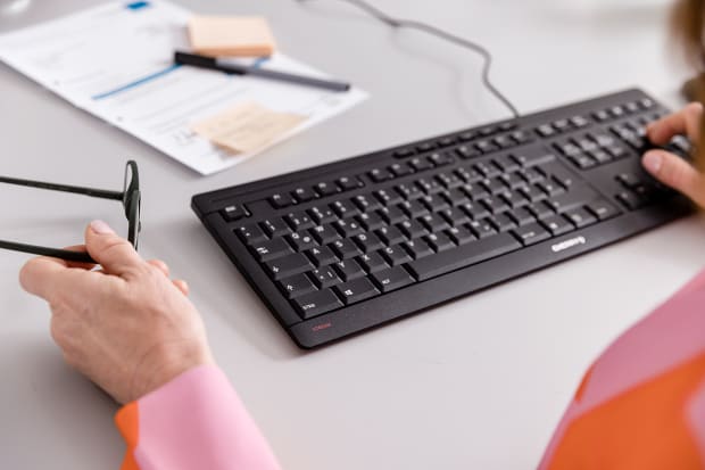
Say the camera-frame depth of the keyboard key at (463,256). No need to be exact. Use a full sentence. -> Along the camera's viewing axis, the keyboard key at (463,256) is 96 centimetres out.
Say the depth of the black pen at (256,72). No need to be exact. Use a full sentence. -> Along the camera's viewing axis, the black pen at (256,72) is 116 centimetres out.
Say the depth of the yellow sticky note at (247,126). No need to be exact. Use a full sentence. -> Along the camera's viewing axis, the yellow sticky note at (247,126) is 109 centimetres out.
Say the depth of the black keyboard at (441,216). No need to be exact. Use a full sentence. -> Along the camera's viewing axis, the black keyboard at (441,216) is 99 centimetres out.
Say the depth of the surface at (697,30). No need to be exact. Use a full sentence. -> Along the camera's viewing axis, the surface at (697,30) is 80 centimetres out.
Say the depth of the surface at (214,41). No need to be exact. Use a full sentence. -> Along the camera's viewing axis, the surface at (214,41) is 119 centimetres out.
